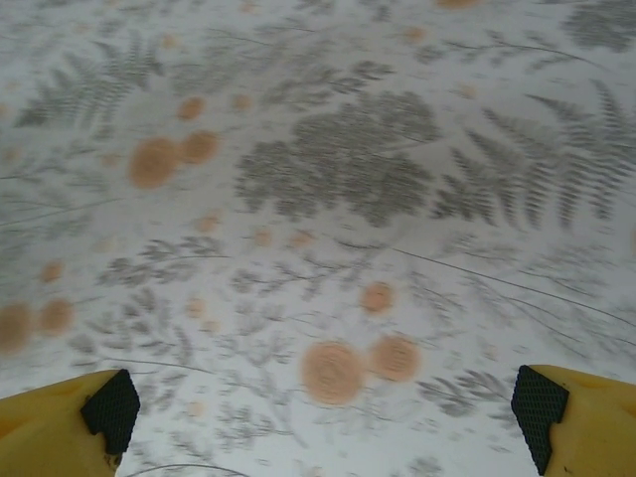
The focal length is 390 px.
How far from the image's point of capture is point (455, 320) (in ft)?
0.783

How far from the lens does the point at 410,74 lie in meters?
0.292

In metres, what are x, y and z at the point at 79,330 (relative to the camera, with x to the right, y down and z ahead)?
(-0.183, 0.070, 0.291)

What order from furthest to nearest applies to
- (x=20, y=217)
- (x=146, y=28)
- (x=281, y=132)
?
(x=146, y=28) → (x=20, y=217) → (x=281, y=132)

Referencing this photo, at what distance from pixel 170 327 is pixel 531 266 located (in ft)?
0.804

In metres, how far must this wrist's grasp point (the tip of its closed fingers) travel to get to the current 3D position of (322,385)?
0.162

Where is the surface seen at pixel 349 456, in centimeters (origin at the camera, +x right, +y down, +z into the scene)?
(1.7, 13.1, 23.1)

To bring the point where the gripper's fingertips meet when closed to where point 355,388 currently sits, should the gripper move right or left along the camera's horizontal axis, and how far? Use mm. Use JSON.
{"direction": "right", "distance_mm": 20}

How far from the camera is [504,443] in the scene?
0.216 m

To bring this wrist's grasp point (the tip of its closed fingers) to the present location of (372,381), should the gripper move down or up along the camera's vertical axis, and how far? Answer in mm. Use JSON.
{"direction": "down", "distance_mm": 53}

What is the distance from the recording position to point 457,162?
0.872 feet

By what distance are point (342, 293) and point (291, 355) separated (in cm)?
5.2

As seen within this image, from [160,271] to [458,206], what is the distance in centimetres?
21.9

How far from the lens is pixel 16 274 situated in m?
0.318

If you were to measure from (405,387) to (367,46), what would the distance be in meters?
0.254

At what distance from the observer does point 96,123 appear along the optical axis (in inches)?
13.56

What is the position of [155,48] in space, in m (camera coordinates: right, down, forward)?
(-0.153, -0.175, 0.355)

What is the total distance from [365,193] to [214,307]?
134mm

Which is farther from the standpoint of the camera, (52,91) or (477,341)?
(52,91)

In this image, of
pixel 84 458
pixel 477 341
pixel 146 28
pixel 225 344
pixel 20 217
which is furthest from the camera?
pixel 146 28

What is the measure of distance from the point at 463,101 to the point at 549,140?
63 millimetres

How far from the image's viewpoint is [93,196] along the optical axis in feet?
1.060

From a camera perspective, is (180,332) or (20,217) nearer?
(180,332)

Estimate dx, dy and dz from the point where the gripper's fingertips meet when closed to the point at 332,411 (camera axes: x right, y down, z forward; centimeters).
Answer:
(0.6, 7.2, 14.6)

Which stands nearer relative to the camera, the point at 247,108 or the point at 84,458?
the point at 84,458

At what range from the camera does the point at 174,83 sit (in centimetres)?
33.8

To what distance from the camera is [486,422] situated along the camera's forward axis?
22.0 centimetres
